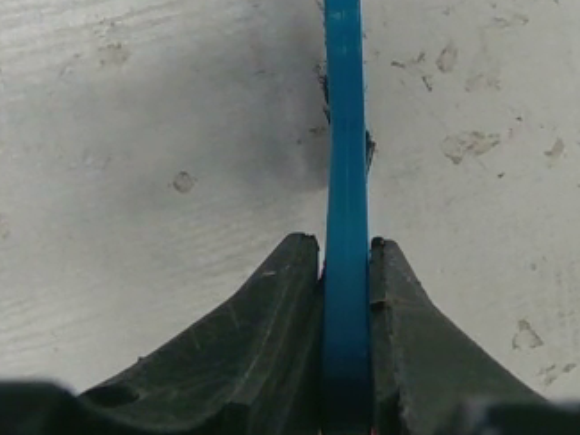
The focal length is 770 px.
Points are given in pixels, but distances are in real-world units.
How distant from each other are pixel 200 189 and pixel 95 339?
60 millimetres

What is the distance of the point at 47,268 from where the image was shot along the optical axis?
0.847 feet

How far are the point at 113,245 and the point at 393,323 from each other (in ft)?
0.58

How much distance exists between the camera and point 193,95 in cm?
25.4

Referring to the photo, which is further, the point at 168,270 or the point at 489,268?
the point at 489,268

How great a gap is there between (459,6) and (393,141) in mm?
53

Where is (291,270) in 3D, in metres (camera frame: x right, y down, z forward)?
(0.001, 0.008, 0.121)

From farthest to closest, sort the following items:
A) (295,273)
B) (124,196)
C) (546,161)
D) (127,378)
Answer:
(546,161), (124,196), (295,273), (127,378)

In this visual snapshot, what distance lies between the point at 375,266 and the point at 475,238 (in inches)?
6.54

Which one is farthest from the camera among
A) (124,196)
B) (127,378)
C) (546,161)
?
(546,161)

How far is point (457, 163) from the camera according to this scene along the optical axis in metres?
0.28

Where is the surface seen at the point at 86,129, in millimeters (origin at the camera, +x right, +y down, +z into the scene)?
(-63, -28, 251)

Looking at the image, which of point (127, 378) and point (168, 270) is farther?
point (168, 270)

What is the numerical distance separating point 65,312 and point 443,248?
0.13m

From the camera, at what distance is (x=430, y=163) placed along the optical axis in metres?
0.27

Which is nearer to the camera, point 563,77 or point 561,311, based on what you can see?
point 563,77

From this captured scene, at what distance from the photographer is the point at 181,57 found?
9.88 inches

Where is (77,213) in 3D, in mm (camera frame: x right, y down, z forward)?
(-67, -2, 256)

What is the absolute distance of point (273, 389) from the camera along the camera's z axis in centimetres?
8.8

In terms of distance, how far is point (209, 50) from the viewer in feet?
0.83

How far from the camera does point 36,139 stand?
0.25 meters

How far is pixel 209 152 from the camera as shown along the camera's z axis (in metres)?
0.26

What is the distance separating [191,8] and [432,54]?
0.08 m
